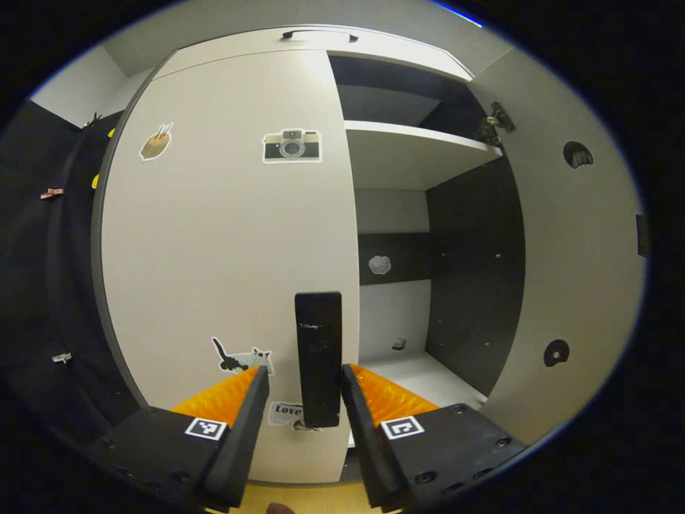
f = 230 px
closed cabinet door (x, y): 218,250
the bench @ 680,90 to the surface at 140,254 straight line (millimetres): no bench in view
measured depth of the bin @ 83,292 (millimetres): not in this picture
